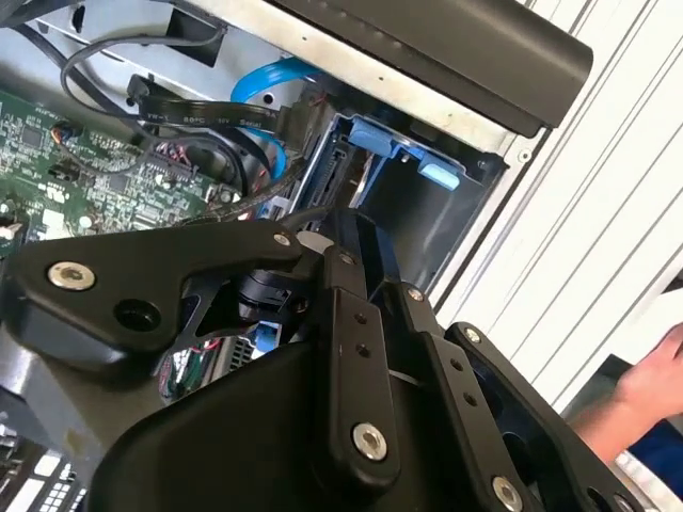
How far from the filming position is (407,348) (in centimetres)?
10.6

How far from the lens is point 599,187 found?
13.20 inches

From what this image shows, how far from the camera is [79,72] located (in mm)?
275

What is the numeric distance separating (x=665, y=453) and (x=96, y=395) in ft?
2.77

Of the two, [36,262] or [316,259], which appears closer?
[36,262]

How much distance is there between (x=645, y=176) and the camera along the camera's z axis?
0.33 metres

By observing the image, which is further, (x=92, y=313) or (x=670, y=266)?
(x=670, y=266)

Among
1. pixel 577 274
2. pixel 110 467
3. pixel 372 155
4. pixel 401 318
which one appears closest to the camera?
pixel 110 467

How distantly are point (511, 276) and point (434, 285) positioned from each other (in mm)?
216

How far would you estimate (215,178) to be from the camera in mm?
306

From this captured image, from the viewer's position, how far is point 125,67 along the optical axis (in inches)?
10.96

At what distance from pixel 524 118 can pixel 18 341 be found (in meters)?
0.16

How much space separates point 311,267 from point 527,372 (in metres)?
0.37

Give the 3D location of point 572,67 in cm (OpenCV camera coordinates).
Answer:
(8.2, -6.6, 14.8)

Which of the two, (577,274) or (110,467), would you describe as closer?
(110,467)

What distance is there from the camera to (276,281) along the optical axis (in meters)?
0.11

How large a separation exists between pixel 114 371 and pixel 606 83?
358mm

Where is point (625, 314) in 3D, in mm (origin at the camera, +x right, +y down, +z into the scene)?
(268, 56, 392)

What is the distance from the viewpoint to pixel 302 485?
6.2cm

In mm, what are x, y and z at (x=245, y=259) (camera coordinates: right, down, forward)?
(-22, 1, 100)

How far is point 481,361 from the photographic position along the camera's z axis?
0.11 m

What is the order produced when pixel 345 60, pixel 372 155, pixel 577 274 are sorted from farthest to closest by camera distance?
pixel 577 274 > pixel 372 155 > pixel 345 60

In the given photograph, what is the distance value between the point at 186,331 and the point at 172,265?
0.02 m
